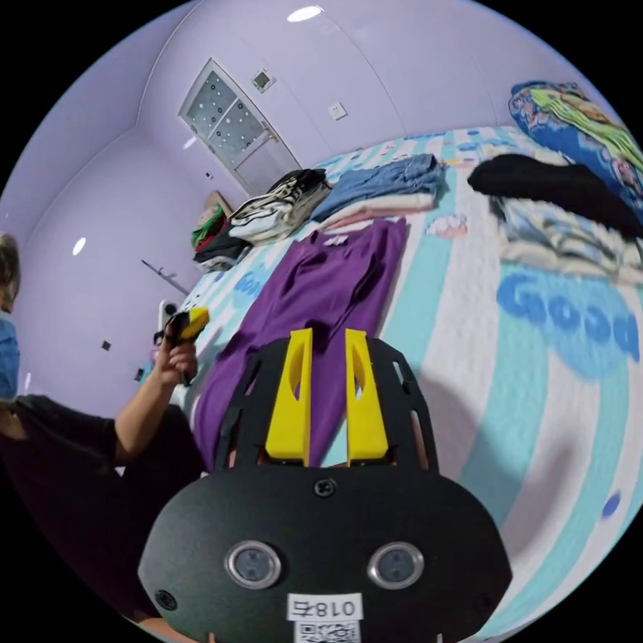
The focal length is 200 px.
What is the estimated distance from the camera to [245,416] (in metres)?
0.068

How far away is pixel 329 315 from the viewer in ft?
1.139

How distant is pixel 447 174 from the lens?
17.25 inches

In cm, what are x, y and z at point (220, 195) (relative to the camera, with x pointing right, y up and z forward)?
(-130.0, 162.5, 212.9)

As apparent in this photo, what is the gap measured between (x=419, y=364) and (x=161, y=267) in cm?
297.2

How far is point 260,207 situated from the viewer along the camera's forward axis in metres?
0.699

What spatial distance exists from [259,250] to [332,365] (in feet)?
2.197

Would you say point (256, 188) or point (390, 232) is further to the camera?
point (256, 188)

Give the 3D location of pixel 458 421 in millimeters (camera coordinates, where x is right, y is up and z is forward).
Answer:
(146, -105, 167)

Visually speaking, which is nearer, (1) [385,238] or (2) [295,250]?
(1) [385,238]

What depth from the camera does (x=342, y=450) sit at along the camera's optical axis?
219mm

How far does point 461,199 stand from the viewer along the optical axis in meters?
0.351

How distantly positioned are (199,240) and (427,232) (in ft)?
8.636

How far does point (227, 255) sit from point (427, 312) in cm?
83.8

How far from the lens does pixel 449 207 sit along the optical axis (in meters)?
0.357

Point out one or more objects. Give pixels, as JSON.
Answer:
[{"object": "bed", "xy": [527, 385]}]

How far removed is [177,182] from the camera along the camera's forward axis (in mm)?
1978

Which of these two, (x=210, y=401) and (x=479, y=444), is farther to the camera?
(x=210, y=401)
